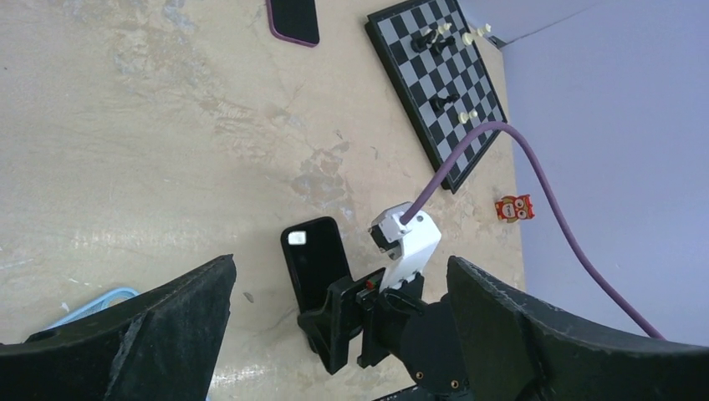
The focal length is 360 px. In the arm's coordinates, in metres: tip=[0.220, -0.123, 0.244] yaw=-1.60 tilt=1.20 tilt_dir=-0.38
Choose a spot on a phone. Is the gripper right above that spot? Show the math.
Phone: at (301, 33)
Where the gripper would land: (172, 274)
Offset right in the image ≈ 0.113 m
Offset up in the image ≈ 0.300 m
Image right, in the arm's axes = (cos(yaw), sin(yaw)) = (cos(-1.60), sin(-1.60)) = (-0.029, -1.000)
Image up, in the arm's axes = (-sin(yaw), cos(yaw)) = (1.000, -0.029)
Move = offset right × image right + offset up × image up = 0.113 × (-0.029, -1.000) + 0.300 × (1.000, -0.029) = (0.297, -0.122) m
New position = tip + move = (0.220, -0.123) + (0.297, -0.122) = (0.517, -0.245) m
Length of the move = √(0.297² + (-0.122)²) = 0.321 m
Lined up (within 0.02 m)? 0.321 ≥ 0.02, so no
